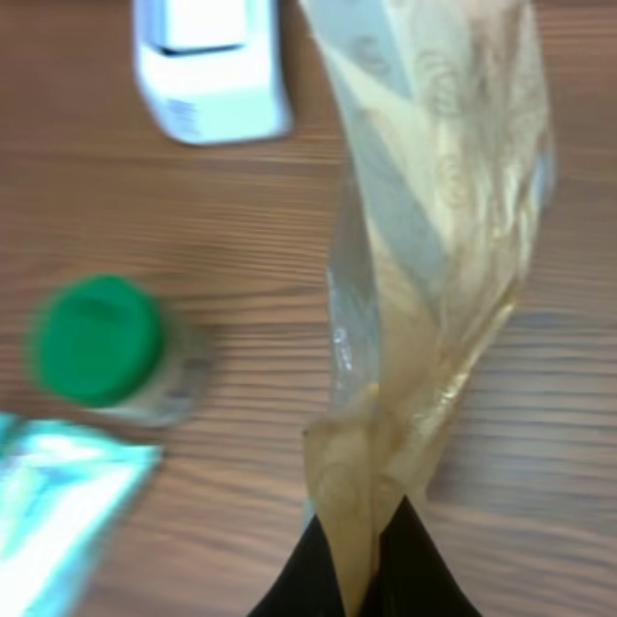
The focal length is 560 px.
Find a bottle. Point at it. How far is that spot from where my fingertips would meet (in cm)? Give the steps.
Where the fingertips would meet: pixel (372, 510), depth ≈ 9.5 cm
Bottle: pixel (117, 357), depth ≈ 26.7 cm
Ahead = object depth − fingertip depth = 26.7 − 9.5 = 17.2 cm
Right of the fingertips ≈ -12.3 cm
Down from the fingertips ≈ -1.0 cm
Total distance = √(ahead² + right² + down²) = √(17.2² + (-12.3)² + (-1.0)²) = 21.2 cm
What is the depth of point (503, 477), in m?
0.30
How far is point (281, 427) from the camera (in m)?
0.33
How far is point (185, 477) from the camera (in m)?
0.33
